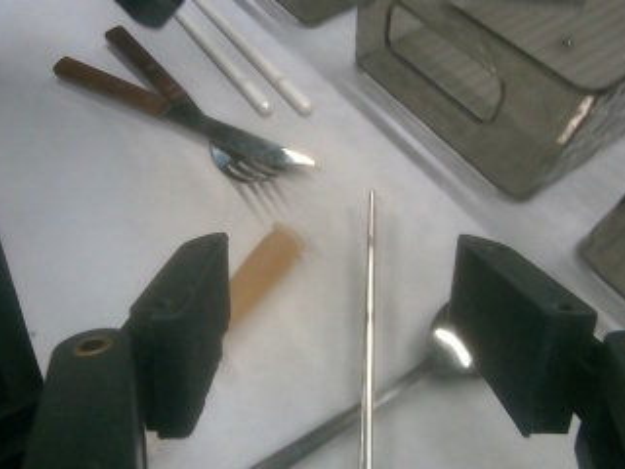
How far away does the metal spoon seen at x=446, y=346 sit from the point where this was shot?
approx. 19.4 centimeters

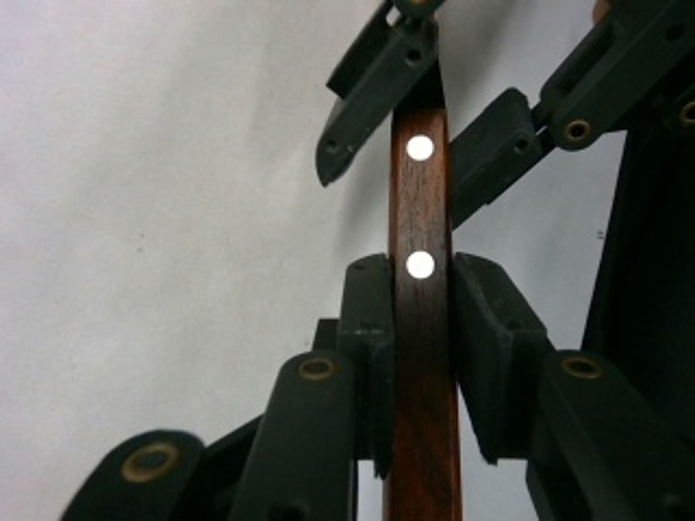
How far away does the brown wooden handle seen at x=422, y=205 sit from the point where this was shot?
approx. 8.9 centimeters

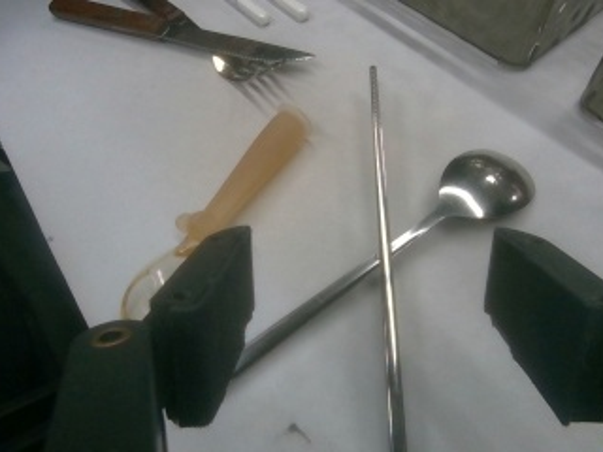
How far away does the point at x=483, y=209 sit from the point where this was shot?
approx. 17.3 centimeters

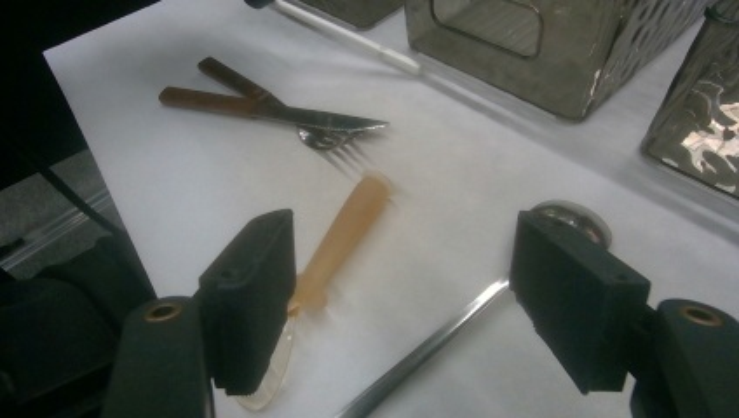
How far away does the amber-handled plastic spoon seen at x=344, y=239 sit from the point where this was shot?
approx. 19.5 centimeters

